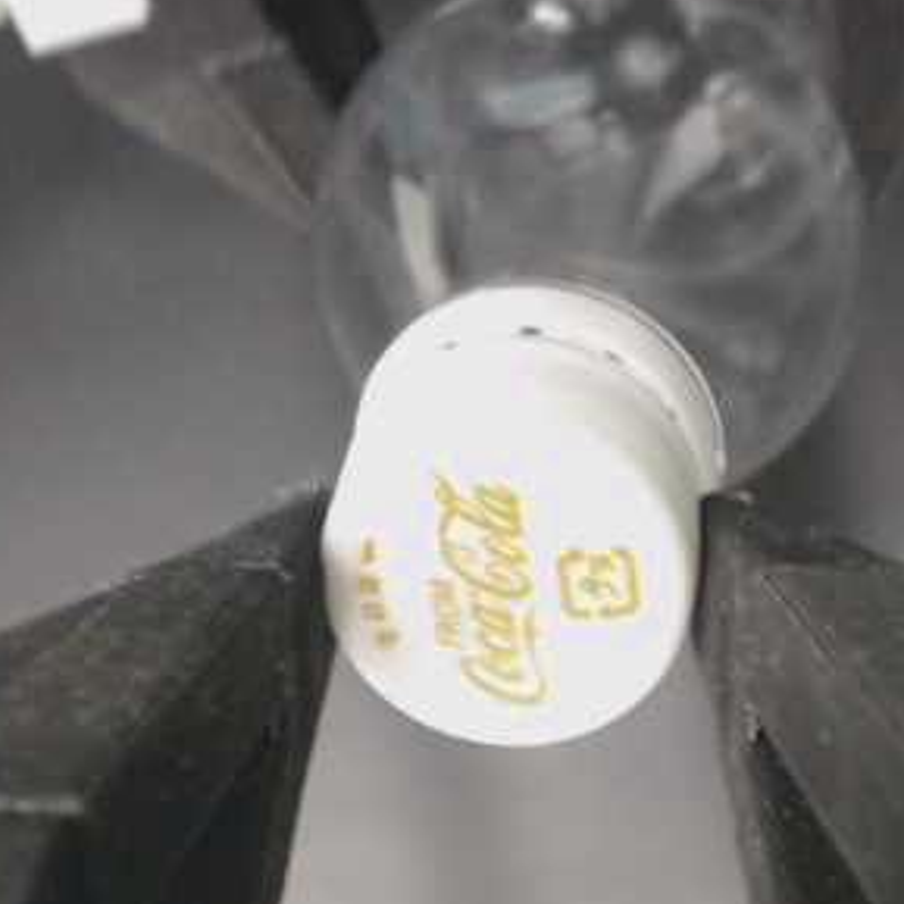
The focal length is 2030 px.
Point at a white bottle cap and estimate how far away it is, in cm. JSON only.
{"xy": [533, 458], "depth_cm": 16.1}
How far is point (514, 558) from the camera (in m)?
0.164
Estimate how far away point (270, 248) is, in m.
0.374
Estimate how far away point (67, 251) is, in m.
0.379
